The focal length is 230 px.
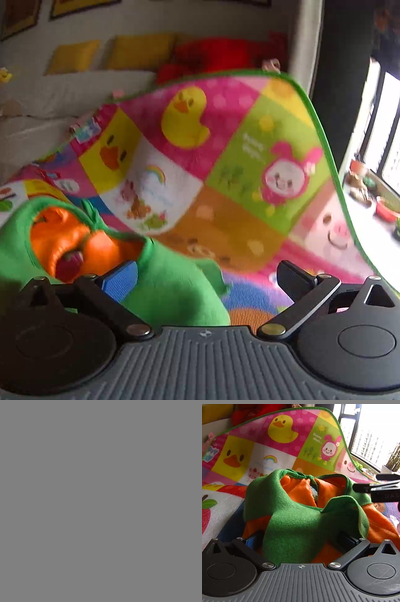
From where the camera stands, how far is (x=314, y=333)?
4.9 centimetres

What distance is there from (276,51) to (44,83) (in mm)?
1446

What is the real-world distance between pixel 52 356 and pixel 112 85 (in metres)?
1.237

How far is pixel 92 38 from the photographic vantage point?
3.564 feet

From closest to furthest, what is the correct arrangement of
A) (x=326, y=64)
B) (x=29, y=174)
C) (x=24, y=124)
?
(x=29, y=174) → (x=326, y=64) → (x=24, y=124)

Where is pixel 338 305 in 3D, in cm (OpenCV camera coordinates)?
(5.6, 4.2, 7.3)

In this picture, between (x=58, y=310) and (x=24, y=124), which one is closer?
(x=58, y=310)

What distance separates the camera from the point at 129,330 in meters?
0.053

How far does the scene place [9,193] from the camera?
11.85 inches

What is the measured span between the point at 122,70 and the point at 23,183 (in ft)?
3.193

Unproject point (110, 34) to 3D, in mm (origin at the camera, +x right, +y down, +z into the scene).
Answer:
(-547, -1015, 1052)

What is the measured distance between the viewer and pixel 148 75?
3.184 feet

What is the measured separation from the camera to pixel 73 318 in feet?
0.175

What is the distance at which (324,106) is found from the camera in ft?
2.441

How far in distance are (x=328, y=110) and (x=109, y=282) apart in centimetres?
94.3

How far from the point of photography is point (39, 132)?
80.5 centimetres

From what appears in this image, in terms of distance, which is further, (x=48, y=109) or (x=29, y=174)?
(x=48, y=109)

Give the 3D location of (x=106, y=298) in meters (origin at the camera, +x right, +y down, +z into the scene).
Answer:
(-0.033, 0.034, 0.070)

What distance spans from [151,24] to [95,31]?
0.430 meters

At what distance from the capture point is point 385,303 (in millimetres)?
60

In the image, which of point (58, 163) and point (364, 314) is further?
point (58, 163)

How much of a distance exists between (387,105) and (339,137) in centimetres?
265.3

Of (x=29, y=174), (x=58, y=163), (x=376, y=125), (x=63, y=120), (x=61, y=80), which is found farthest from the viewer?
(x=376, y=125)
